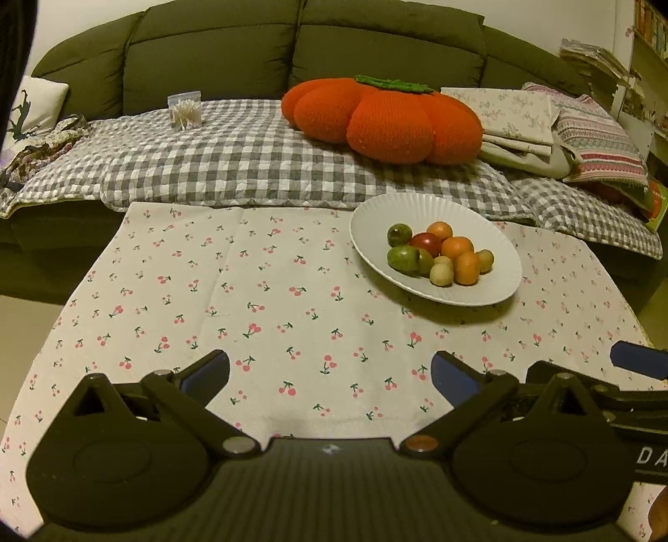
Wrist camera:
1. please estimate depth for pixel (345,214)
Around 42.5 cm
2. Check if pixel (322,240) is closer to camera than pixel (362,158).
Yes
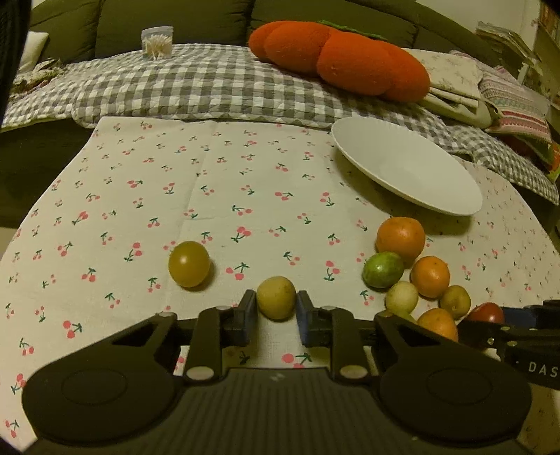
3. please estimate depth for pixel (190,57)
Around 42.3 cm
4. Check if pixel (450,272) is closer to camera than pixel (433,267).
No
